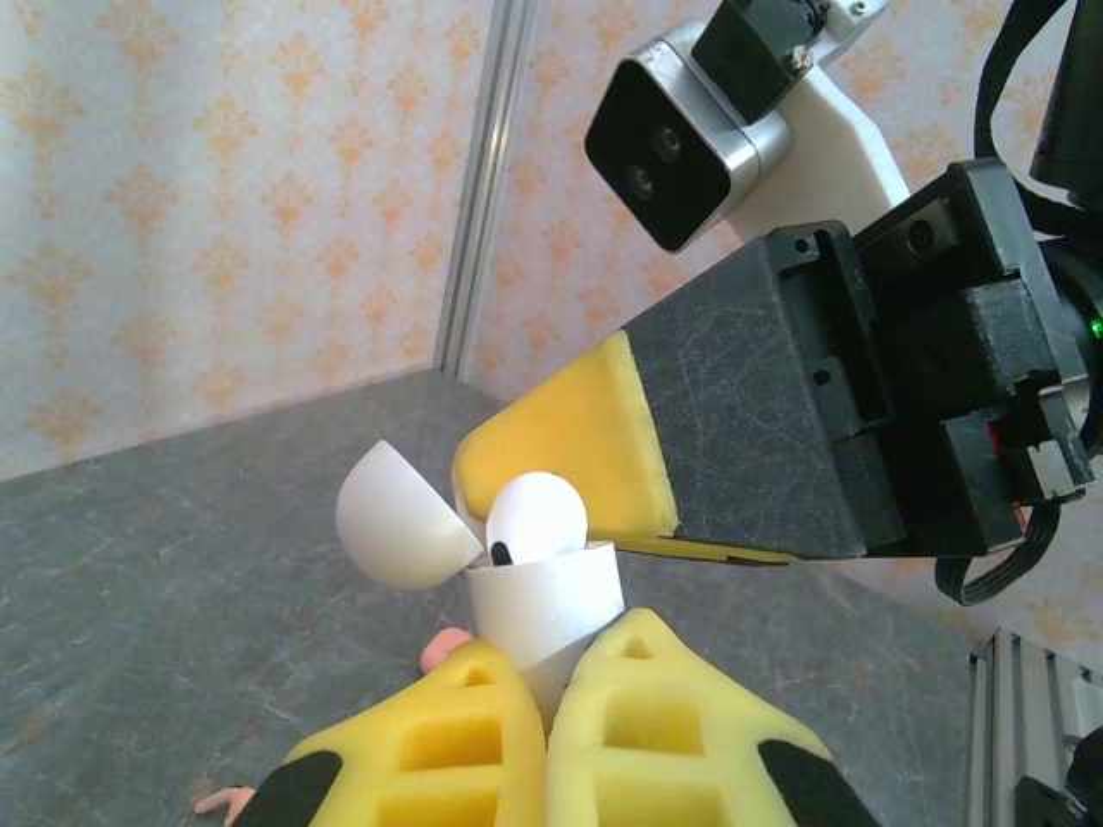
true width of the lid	0.019m
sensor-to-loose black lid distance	not visible
